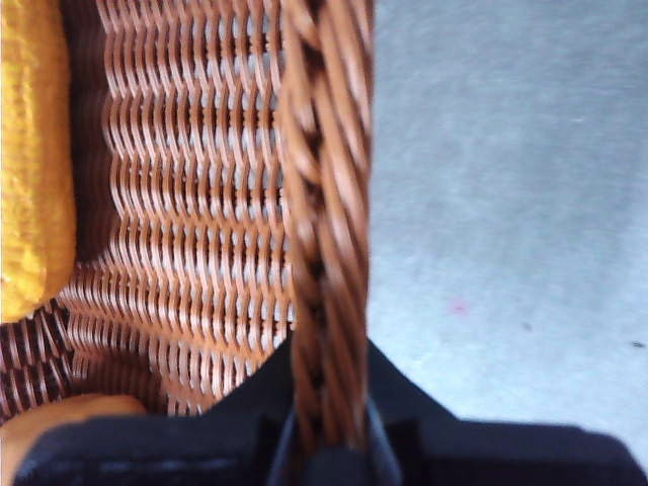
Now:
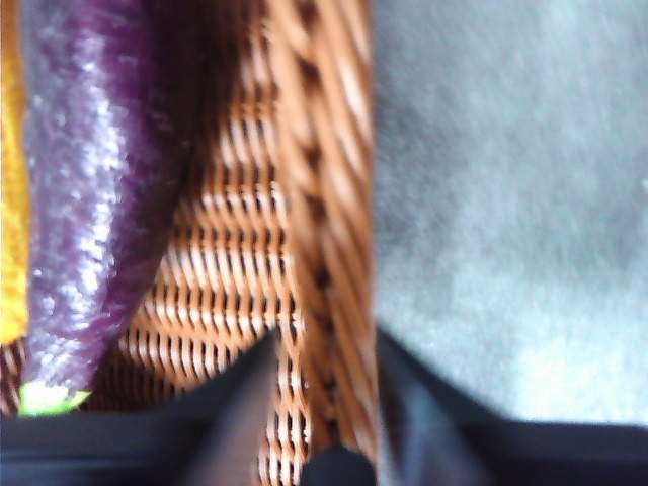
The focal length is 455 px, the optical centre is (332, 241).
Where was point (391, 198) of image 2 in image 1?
[451, 134]
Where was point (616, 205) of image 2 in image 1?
[569, 133]
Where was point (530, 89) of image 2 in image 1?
[528, 75]
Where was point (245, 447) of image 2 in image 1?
on the gripper
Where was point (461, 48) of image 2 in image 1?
[494, 55]
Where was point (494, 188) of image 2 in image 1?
[508, 126]
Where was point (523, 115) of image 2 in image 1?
[525, 88]
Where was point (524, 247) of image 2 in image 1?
[523, 158]
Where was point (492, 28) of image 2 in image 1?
[510, 46]
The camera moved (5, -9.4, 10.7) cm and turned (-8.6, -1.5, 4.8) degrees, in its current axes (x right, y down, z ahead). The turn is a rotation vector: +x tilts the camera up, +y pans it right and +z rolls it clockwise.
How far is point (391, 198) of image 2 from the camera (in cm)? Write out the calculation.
In image 1: (451, 134)
Lens distortion: small
Corrected for the turn = (451, 134) rotated by (8.6, 1.5, -4.8) degrees = (457, 47)
Parallax in y = 47 − 198 = -151 px
Pixels from centre = 47 − 241 = -194 px
Depth = (focal length × move down − pixels from centre × move ahead) / parallax = (455 × (-9.4) − (-194) × 10.7) / (-151) = (-4277 − (-2075.8)) / (-151) = -2201.2 / (-151) = 14.6 cm
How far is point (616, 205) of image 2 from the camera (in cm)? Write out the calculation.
In image 1: (569, 133)
Lens distortion: small
Corrected for the turn = (569, 133) rotated by (8.6, 1.5, -4.8) degrees = (584, 34)
Parallax in y = 34 − 205 = -171 px
Pixels from centre = 34 − 241 = -207 px
Depth = (focal length × move down − pixels from centre × move ahead) / parallax = (455 × (-9.4) − (-207) × 10.7) / (-171) = (-4277 − (-2214.9)) / (-171) = -2062.1 / (-171) = 12.1 cm
